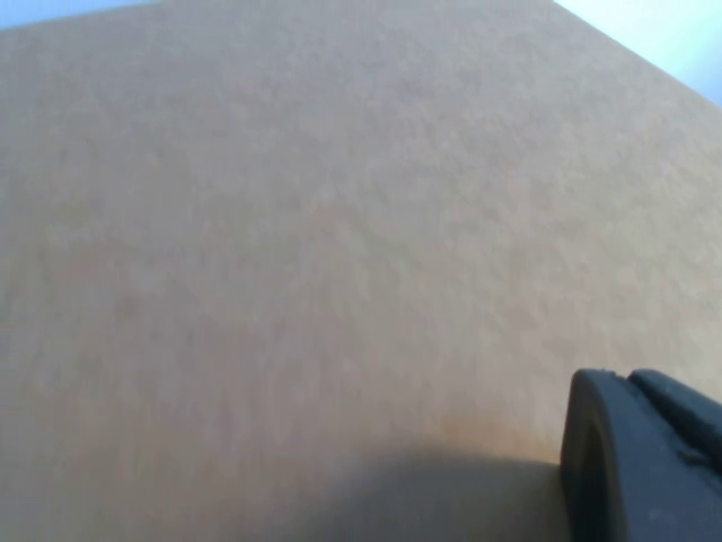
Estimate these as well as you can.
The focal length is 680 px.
Input: Looking at this photo, what's the depth of the spot at pixel [628, 444] (cm)? Round it.
Output: 9 cm
Input: Looking at this photo, what's the depth of the spot at pixel [581, 463] (cm)? Round it.
Output: 11 cm
Input: Looking at this photo, what's the depth of the spot at pixel [596, 447] (cm)? Round it.
Output: 10 cm
Input: Looking at this photo, what's the depth of the spot at pixel [575, 484] (cm)? Round it.
Output: 11 cm
Input: Looking at this photo, what's the depth of the spot at pixel [634, 407] (cm)? Round it.
Output: 10 cm
